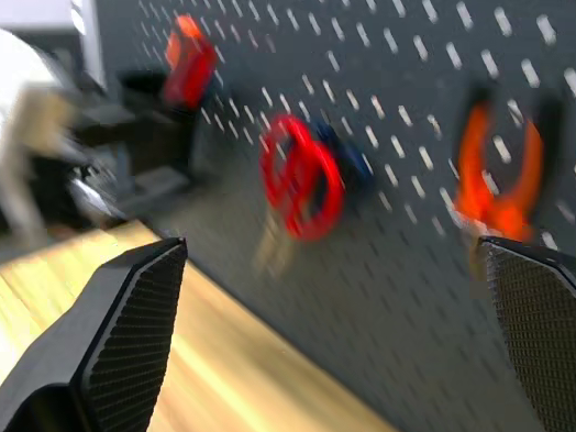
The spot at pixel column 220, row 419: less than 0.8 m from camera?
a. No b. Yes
b
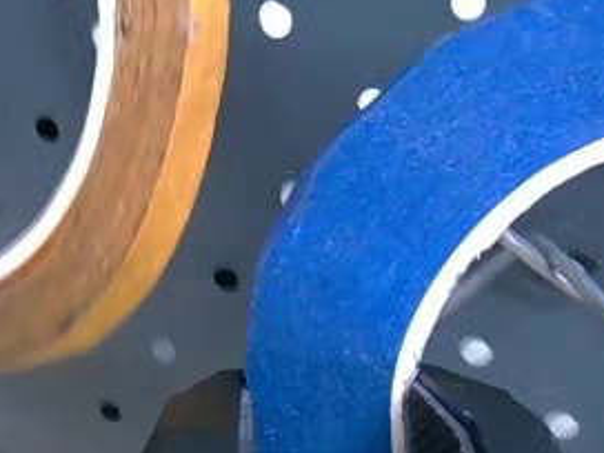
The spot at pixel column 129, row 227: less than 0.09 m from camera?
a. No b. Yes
a
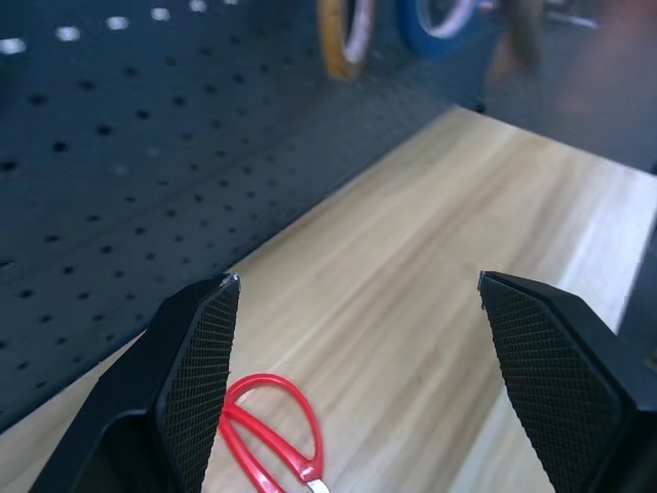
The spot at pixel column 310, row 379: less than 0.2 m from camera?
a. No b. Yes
a
